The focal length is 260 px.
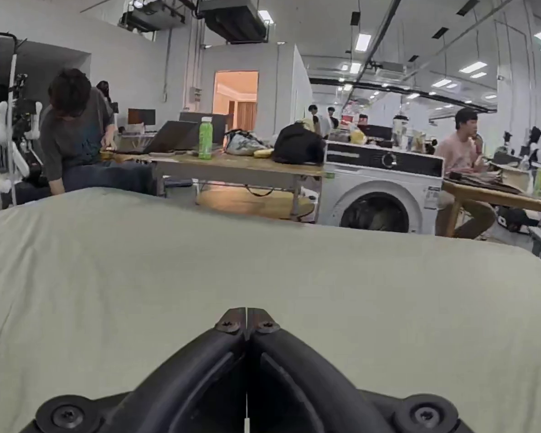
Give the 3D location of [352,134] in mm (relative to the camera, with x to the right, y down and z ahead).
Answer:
(425, -407, 1234)

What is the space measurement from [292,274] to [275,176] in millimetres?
589

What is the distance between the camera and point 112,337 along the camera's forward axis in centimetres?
29.6

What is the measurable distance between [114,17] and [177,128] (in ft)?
18.47

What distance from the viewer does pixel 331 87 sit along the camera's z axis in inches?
282.94

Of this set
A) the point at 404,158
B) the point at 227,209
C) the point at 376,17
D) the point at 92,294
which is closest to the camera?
the point at 92,294

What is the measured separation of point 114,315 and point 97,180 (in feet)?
3.62

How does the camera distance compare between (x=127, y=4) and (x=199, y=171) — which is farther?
(x=127, y=4)

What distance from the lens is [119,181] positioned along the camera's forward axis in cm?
117.9

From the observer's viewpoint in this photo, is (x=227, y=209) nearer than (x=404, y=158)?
No

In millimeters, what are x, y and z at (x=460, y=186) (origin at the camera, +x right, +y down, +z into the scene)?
(889, -120, 1000)

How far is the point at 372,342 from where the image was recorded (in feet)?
1.17

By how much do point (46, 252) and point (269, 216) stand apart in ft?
3.46

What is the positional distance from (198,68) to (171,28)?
1.24 meters

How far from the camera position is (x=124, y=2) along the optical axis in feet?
12.17

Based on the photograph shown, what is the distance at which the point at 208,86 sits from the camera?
5.72m

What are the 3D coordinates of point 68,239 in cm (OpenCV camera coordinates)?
(-51.4, 6.8, 52.9)

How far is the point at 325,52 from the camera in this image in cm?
677.3

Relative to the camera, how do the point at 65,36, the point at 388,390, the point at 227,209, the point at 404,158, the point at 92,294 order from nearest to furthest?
the point at 388,390, the point at 92,294, the point at 404,158, the point at 227,209, the point at 65,36

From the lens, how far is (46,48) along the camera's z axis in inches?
98.92

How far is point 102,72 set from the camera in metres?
3.70

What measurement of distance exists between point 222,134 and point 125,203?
0.78m

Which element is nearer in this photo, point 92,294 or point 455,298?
point 92,294
